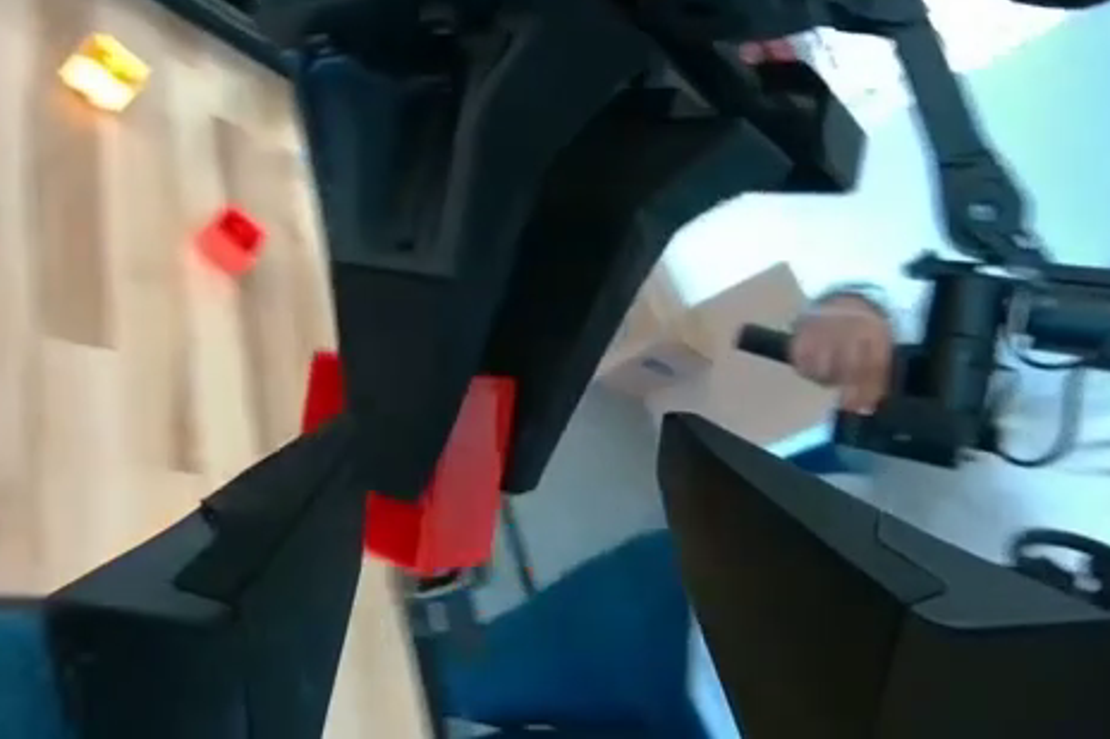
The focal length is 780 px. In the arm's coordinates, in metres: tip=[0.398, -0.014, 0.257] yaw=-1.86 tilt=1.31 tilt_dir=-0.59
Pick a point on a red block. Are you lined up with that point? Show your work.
Red block: pixel (446, 484)
Going straight down, the gripper lands at: (438, 498)
Offset right in the picture ≈ 0.001 m
Offset up in the picture ≈ 0.002 m
Picture right, in the arm's axes = (cos(yaw), sin(yaw)) = (cos(-1.86), sin(-1.86)) = (-0.285, -0.958)
Picture up, in the arm's axes = (-sin(yaw), cos(yaw)) = (0.958, -0.285)
Move = offset right × picture right + offset up × picture up = 0.001 × (-0.285, -0.958) + 0.002 × (0.958, -0.285) = (0.002, -0.002) m
Target = tip + move = (0.398, -0.014) + (0.002, -0.002) = (0.400, -0.016) m
Length of the move = √(0.002² + (-0.002)²) = 0.003 m
Lined up (within 0.02 m)? 0.003 < 0.02, so yes
